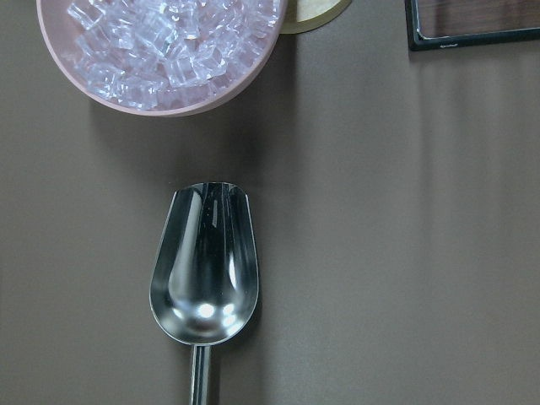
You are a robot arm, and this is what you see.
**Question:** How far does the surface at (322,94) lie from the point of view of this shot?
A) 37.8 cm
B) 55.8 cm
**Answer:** A) 37.8 cm

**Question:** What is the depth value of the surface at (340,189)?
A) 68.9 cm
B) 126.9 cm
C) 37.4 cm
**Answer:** C) 37.4 cm

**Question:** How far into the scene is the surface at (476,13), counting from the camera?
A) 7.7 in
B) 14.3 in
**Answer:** B) 14.3 in

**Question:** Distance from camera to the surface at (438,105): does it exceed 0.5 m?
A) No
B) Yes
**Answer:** A) No

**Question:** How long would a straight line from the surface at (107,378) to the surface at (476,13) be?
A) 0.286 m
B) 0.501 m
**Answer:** B) 0.501 m

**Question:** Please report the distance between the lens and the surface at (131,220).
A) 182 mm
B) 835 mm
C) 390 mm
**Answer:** C) 390 mm

